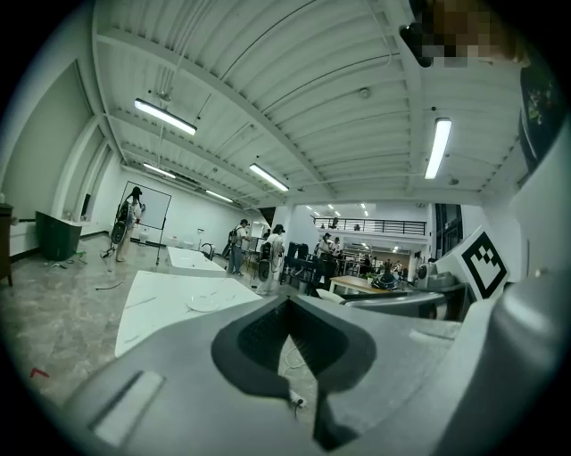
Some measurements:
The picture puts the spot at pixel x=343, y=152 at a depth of 208cm.
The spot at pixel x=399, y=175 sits 190cm from the camera.
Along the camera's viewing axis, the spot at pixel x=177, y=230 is 416cm out.
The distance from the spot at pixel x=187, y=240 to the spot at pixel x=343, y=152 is 561cm.
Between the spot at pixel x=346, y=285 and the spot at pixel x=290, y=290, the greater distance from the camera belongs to the spot at pixel x=290, y=290.
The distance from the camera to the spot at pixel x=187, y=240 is 444cm.
